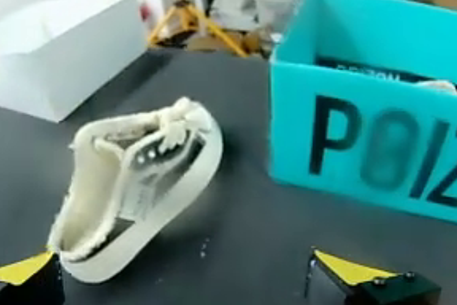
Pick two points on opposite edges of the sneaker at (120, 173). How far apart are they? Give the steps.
Real span ≈ 14.1 cm
Edge pixels: (78, 129), (168, 223)
Apparent span = √((168 − 78)² + (223 − 129)²) = 130 px
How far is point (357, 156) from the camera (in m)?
0.31
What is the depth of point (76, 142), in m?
0.35
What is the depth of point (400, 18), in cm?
42.3
